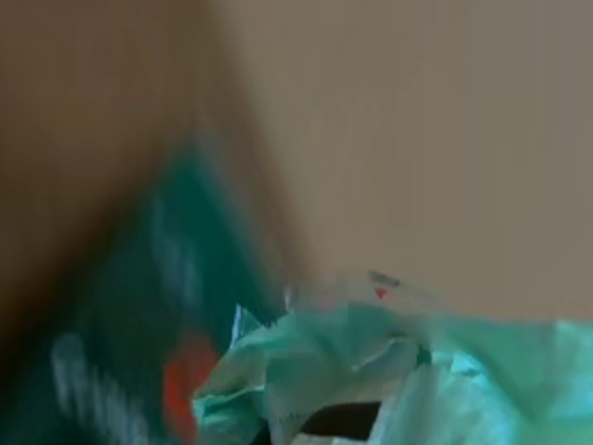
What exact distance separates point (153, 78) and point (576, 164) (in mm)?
207

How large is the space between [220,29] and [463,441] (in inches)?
12.32

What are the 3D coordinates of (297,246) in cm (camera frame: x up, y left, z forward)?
(-1.2, -0.2, 37.8)

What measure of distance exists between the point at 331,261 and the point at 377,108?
88 mm

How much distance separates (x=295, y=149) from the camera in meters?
0.38

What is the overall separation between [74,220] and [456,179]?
0.20 m

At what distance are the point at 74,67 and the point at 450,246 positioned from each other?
21.1 cm

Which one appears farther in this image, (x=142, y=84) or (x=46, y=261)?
(x=142, y=84)

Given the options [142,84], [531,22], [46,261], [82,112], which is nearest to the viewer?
[46,261]

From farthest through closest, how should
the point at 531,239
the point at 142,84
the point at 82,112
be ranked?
the point at 531,239 → the point at 142,84 → the point at 82,112

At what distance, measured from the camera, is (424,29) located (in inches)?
13.57

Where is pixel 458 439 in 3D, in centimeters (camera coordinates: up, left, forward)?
(-2.3, -1.7, 7.2)

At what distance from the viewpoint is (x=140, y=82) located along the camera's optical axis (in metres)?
0.28

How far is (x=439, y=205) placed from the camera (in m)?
0.36

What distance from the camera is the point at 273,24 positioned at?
1.188 ft

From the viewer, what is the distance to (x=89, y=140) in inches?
9.52

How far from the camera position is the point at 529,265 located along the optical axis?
360mm

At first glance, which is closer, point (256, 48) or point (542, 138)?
point (542, 138)

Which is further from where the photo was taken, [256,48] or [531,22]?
[256,48]

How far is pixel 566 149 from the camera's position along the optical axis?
1.107 ft

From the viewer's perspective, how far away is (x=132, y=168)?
0.854 ft

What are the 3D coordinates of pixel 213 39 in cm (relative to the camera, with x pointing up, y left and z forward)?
(9.0, 4.0, 34.7)
